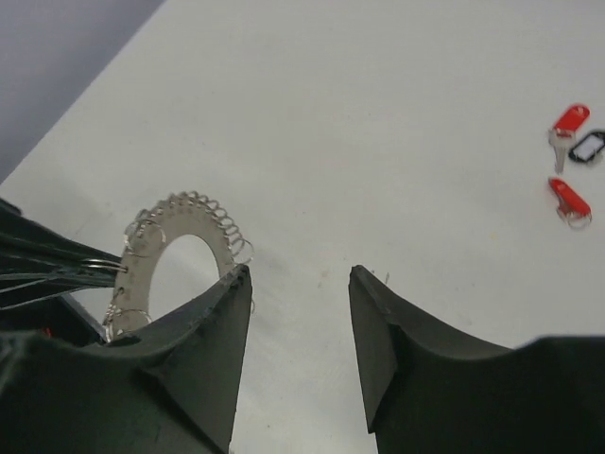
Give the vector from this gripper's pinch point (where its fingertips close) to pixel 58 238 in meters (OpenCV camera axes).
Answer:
(-0.123, -0.013, 0.036)

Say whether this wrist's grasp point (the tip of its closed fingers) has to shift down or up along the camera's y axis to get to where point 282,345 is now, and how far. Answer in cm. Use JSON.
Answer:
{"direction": "down", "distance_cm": 10.7}

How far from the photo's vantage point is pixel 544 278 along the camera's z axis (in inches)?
14.04

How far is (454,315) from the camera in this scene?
364mm

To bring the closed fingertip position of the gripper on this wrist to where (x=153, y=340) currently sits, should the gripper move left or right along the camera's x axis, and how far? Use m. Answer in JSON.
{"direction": "left", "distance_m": 0.029}

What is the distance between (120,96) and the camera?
0.612 meters

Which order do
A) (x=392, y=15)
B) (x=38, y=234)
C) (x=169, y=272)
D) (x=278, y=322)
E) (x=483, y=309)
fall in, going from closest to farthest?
(x=38, y=234)
(x=483, y=309)
(x=278, y=322)
(x=169, y=272)
(x=392, y=15)

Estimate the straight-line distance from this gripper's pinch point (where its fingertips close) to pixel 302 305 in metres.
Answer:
0.264

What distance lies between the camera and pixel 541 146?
0.407 m

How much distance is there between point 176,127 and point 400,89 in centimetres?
32.9

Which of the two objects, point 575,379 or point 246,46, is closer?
point 575,379

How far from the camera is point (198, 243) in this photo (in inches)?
18.37

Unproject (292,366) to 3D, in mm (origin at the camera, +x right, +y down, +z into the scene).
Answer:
(-12, 143, 383)

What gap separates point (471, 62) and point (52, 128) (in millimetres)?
667

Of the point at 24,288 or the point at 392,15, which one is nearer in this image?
the point at 24,288

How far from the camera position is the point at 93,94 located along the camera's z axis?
2.075ft

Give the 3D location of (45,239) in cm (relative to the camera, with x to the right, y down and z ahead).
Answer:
(-12.8, 0.5, 18.1)

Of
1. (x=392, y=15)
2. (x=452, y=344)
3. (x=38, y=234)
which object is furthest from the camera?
(x=392, y=15)

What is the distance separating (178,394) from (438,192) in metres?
0.399

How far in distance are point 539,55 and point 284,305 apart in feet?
1.430

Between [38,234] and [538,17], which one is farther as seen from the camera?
[538,17]

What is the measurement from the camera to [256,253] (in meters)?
0.442

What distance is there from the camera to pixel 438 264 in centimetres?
38.7

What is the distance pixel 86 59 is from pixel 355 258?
634 millimetres

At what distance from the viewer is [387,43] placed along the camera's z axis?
516 millimetres

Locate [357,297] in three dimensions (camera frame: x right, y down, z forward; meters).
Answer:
(0.019, 0.024, 0.128)

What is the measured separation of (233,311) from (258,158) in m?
0.402
